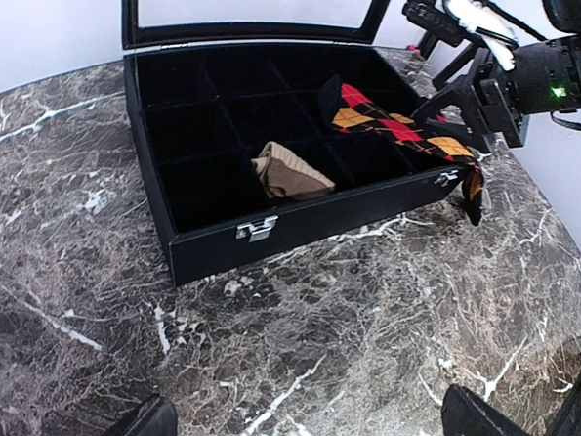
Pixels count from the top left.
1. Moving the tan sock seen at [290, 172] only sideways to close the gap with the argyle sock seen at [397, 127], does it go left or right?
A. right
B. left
A
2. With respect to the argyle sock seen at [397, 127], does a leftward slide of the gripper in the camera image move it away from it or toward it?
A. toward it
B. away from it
B
